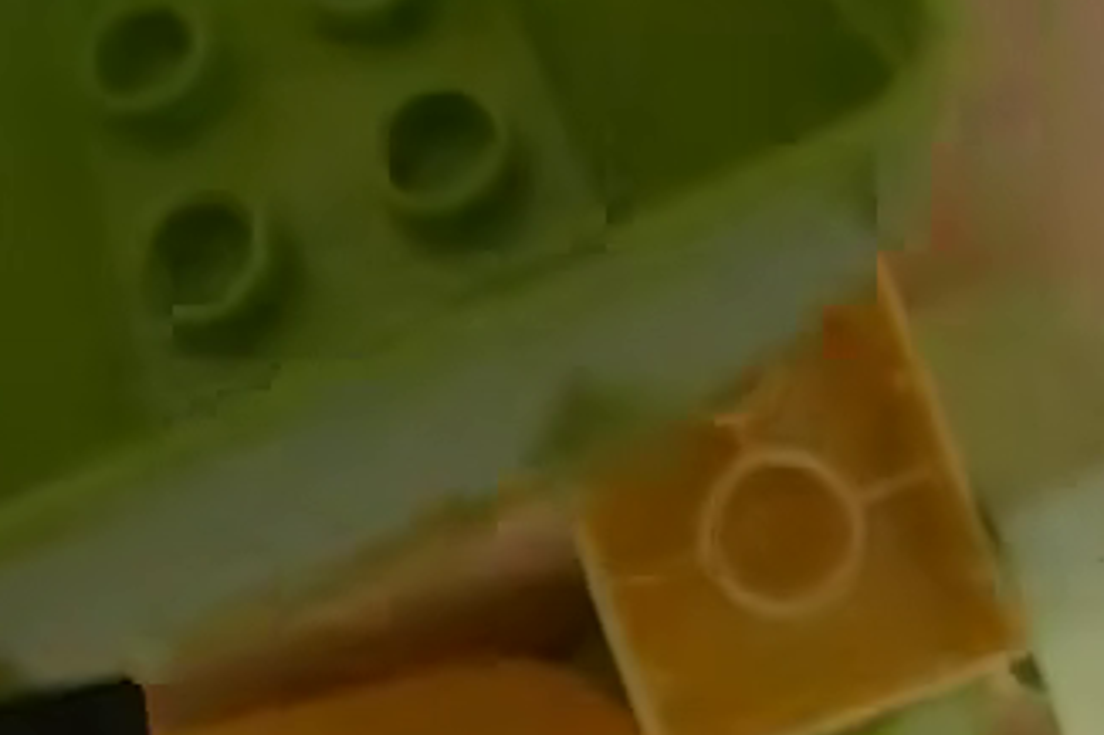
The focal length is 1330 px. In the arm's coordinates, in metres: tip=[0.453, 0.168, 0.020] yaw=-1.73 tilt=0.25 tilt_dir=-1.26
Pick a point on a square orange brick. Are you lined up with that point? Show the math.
Square orange brick: at (794, 540)
Spot straight below the gripper: (606, 584)
Gap right in the image ≈ 0.015 m
Gap up in the image ≈ 0.002 m
Image right, in the arm's axes = (cos(yaw), sin(yaw)) = (cos(-1.73), sin(-1.73)) = (-0.159, -0.987)
Image up, in the arm's axes = (-sin(yaw), cos(yaw)) = (0.987, -0.159)
Move = gap right * image right + gap up * image up = 0.015 * (-0.159, -0.987) + 0.002 * (0.987, -0.159) = (0.000, -0.015) m
New position = tip + move = (0.453, 0.168) + (0.000, -0.015) = (0.453, 0.153) m
Distance to move = sqrt(0.000^2 + (-0.015)^2) = 0.015 m
Lined up (within 0.02 m)? 0.015 < 0.02, so yes
